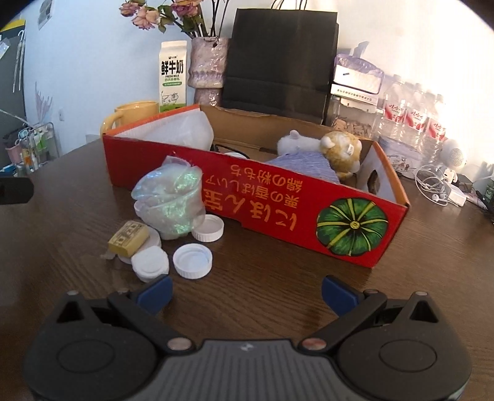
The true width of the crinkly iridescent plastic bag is 62 mm.
